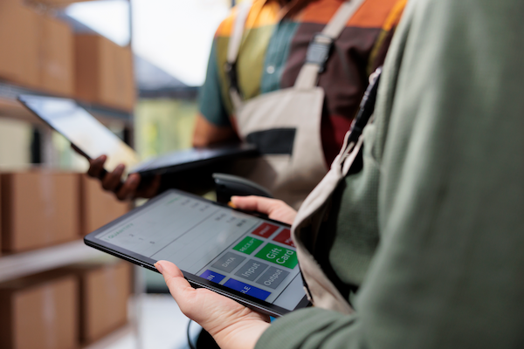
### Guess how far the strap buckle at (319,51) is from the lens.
76.3 centimetres

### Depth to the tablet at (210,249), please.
50.6 centimetres

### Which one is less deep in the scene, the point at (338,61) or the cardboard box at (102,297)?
the point at (338,61)

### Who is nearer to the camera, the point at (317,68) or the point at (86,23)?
the point at (317,68)

